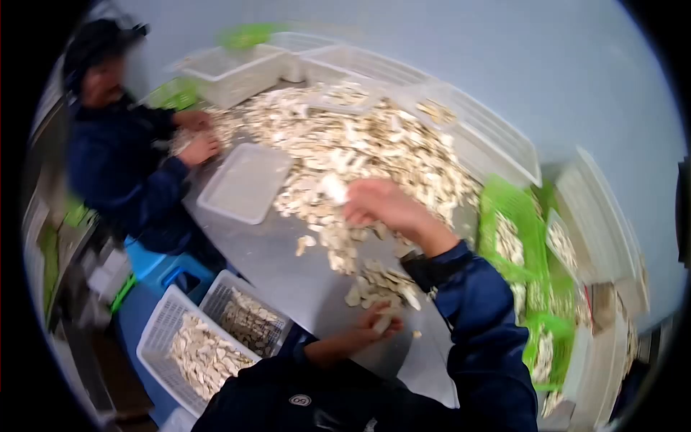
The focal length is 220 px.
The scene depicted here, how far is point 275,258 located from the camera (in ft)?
1.567

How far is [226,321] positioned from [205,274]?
284 mm

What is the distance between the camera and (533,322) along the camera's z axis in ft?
1.346

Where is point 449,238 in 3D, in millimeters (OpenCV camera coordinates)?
(123, 34, 274)

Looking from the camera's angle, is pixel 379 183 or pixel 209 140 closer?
pixel 379 183

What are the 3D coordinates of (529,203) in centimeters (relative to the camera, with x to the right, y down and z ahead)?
(61.7, -3.5, 61.3)

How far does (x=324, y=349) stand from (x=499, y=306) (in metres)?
0.284

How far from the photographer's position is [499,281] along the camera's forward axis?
0.833 feet

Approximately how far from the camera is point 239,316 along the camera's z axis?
881 millimetres

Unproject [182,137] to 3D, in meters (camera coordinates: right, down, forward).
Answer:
(-0.654, -0.285, 0.591)

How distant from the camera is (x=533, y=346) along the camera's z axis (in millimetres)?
349

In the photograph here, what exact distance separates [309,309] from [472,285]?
0.326 metres

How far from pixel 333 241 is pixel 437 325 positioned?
1.068 ft

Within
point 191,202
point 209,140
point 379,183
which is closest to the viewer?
point 379,183

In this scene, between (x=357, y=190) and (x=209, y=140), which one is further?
(x=209, y=140)

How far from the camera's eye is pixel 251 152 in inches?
24.32

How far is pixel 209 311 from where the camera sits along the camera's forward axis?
0.798 metres

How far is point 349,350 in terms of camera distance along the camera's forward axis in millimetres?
332

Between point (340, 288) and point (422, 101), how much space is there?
2.008 ft

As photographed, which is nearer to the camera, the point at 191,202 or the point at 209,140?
the point at 191,202

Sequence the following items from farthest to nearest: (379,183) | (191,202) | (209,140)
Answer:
(209,140), (191,202), (379,183)

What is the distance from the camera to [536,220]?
569mm

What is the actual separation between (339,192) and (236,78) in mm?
925
